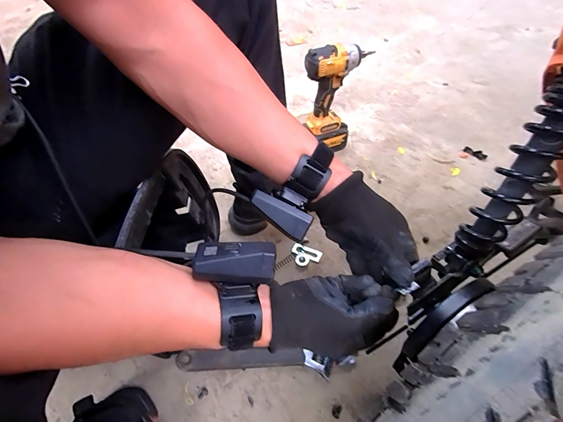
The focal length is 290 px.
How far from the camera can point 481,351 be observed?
0.17m

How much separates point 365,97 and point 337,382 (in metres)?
0.86

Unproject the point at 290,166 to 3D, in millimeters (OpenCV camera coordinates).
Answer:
(9, -45, 291)

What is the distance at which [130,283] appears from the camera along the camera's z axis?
218 millimetres

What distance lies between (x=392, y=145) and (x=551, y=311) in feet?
2.38

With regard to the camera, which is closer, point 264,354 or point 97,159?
point 97,159

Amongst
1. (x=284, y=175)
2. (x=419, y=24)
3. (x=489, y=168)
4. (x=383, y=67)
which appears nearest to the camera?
(x=284, y=175)

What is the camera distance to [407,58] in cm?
114.0

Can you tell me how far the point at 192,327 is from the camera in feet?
0.76

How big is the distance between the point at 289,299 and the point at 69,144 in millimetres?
281

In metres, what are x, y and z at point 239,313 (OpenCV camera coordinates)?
(-0.036, 0.087, 0.249)

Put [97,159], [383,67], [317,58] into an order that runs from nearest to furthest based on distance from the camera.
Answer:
[97,159], [317,58], [383,67]

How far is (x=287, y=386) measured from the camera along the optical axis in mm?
468

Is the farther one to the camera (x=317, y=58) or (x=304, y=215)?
(x=317, y=58)

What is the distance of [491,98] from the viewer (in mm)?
948

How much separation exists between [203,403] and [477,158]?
837mm

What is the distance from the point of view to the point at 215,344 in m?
0.25

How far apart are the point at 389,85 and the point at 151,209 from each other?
3.082 ft

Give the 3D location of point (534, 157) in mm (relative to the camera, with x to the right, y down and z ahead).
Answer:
(238, -50, 276)

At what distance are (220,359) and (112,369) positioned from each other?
0.18 meters

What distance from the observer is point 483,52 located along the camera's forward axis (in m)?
1.13

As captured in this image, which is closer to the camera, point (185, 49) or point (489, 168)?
point (185, 49)

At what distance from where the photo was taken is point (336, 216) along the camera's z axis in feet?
1.01
